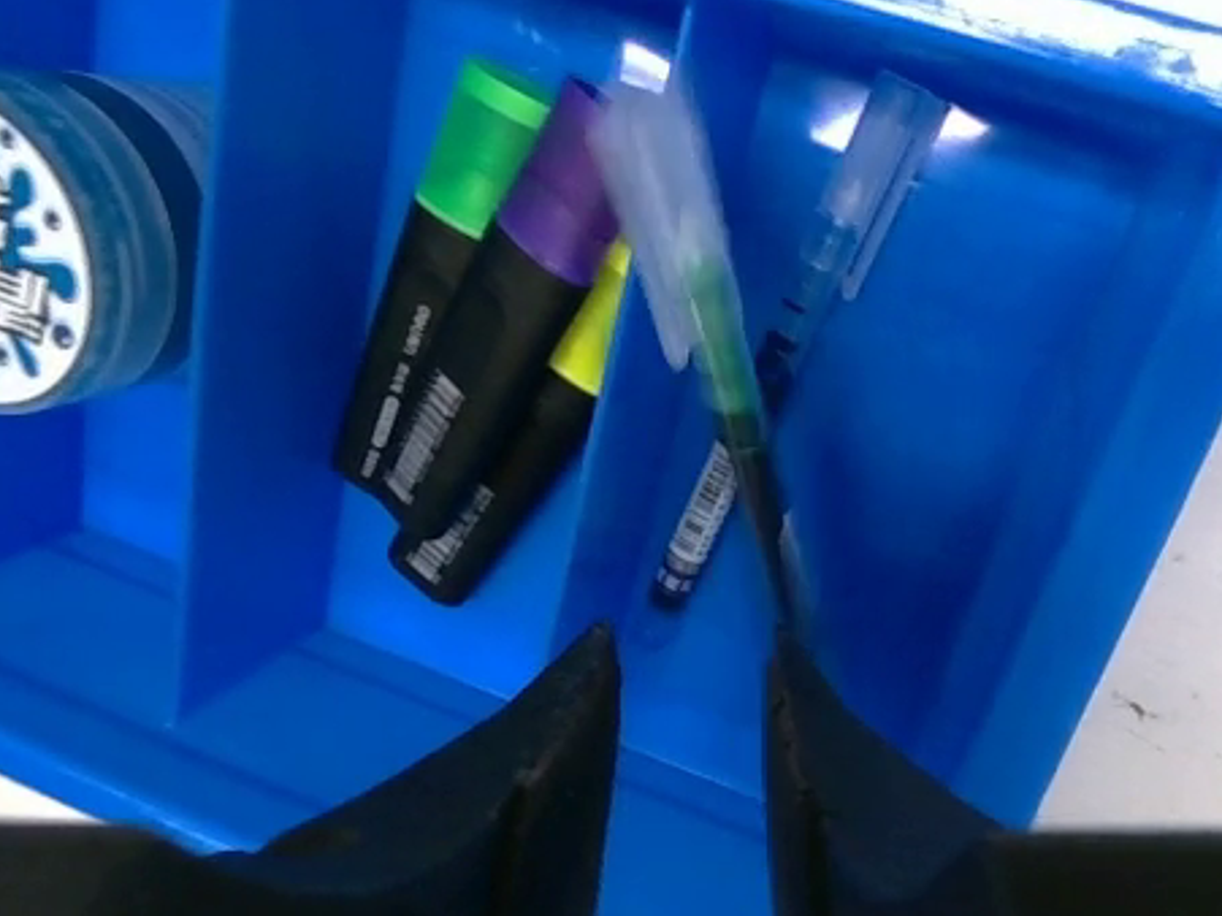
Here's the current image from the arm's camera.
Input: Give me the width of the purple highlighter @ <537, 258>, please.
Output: The purple highlighter @ <537, 258> is roughly 2.4 centimeters across.
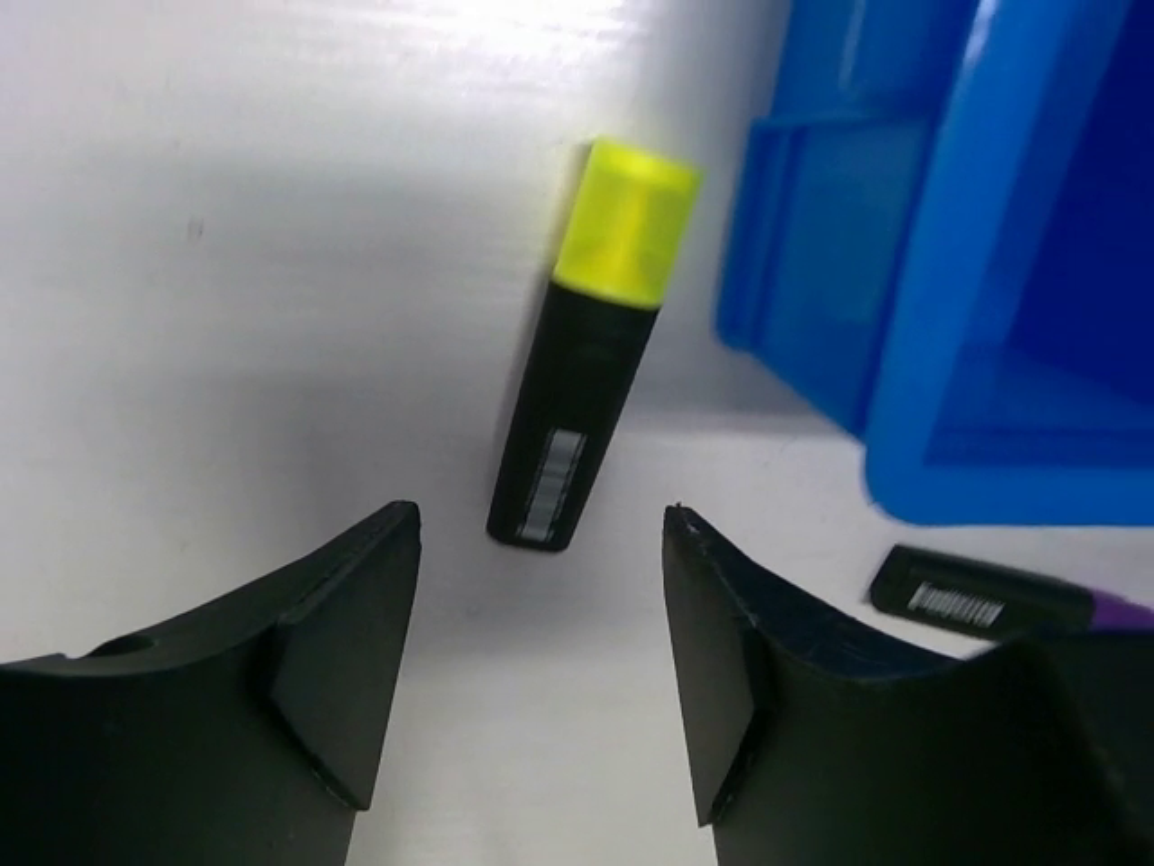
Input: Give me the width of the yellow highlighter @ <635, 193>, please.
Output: The yellow highlighter @ <635, 193> is roughly 2.6 centimeters across.
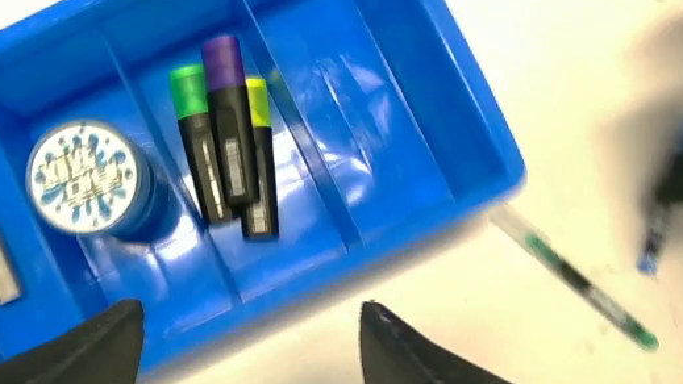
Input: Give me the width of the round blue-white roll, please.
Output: The round blue-white roll is roughly 7.1 centimeters across.
